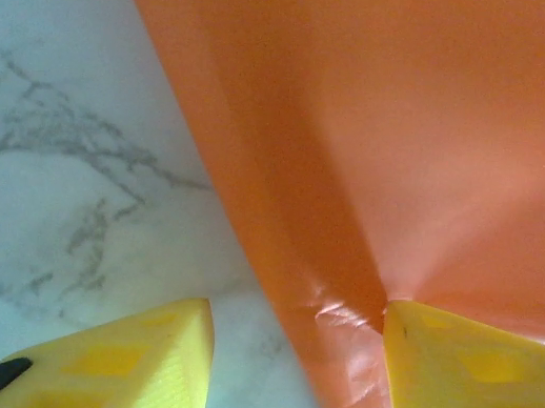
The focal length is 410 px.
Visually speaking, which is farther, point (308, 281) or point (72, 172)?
point (308, 281)

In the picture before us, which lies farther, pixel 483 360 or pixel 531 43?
pixel 531 43

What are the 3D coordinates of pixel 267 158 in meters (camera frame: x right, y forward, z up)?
(-0.001, 0.088, 0.010)

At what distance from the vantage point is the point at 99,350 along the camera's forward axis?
74 millimetres

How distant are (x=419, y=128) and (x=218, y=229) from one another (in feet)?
0.175

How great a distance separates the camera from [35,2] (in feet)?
0.209

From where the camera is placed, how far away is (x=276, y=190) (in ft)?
0.301

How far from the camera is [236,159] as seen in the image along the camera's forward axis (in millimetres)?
86

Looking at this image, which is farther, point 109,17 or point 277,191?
point 277,191

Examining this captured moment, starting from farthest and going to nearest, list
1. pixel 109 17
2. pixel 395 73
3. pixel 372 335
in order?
1. pixel 372 335
2. pixel 395 73
3. pixel 109 17

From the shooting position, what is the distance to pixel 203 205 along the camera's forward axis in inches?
3.40

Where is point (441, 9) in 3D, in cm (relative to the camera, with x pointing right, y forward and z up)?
(3.8, 8.8, 4.3)

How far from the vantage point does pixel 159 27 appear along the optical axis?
0.234ft

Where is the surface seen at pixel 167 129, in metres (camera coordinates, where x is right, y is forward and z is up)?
(-0.020, 0.078, 0.014)

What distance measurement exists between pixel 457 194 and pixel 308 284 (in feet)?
0.152

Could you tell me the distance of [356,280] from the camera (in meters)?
0.108

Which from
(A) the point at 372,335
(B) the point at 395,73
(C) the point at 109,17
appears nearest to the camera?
(C) the point at 109,17

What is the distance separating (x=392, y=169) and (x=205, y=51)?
0.052 metres

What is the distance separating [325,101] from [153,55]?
0.118 feet

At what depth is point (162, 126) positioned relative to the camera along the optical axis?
7.7 centimetres

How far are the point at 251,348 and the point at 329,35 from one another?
0.077 m

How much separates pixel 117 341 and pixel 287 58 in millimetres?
62

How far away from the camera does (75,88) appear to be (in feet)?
0.229
